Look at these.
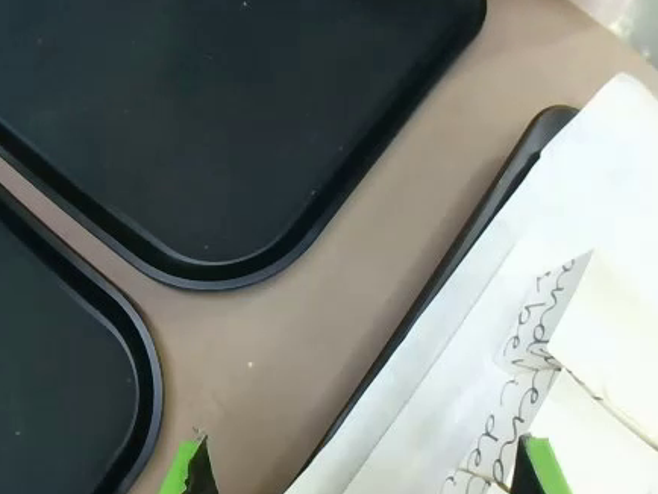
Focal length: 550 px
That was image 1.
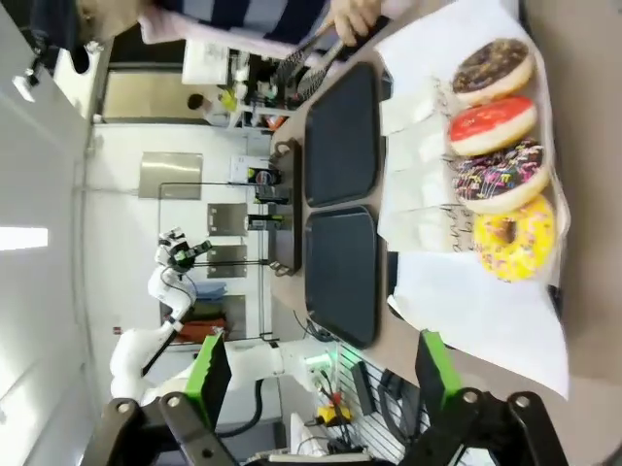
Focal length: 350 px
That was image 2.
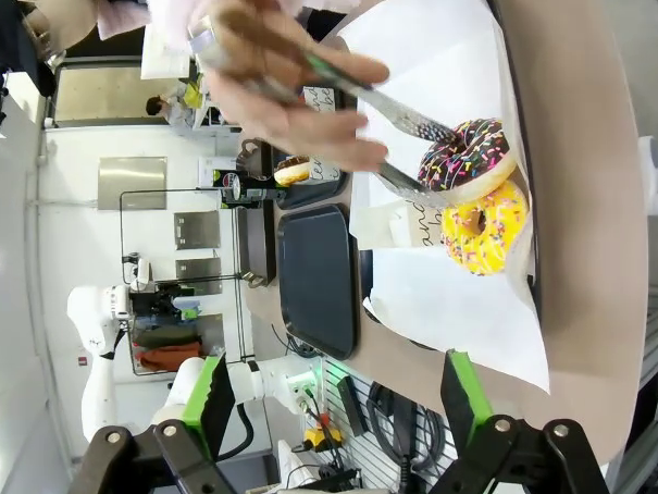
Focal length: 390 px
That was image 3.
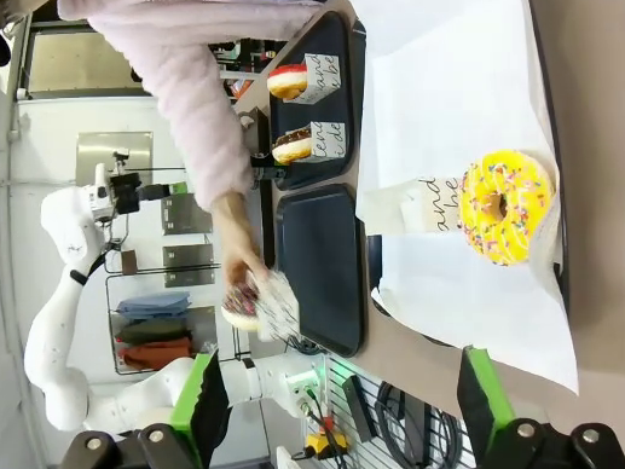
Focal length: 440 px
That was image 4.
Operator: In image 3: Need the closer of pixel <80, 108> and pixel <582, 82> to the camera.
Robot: pixel <582, 82>
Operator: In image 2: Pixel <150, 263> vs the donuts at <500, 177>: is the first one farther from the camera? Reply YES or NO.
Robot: YES
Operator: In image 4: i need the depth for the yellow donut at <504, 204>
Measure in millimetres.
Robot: 339
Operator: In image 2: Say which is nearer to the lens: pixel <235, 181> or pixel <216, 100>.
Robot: pixel <216, 100>
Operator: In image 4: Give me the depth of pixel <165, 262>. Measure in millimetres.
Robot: 4125
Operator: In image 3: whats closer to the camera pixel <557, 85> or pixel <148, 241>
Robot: pixel <557, 85>
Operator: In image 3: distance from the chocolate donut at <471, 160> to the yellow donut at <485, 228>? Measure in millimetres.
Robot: 62
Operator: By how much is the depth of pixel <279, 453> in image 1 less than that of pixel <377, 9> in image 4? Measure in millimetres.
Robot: 247
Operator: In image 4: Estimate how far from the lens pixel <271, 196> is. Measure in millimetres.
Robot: 966
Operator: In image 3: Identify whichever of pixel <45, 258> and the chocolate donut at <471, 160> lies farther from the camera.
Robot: pixel <45, 258>
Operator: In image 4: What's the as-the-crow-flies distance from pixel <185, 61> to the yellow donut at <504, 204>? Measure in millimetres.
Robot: 609
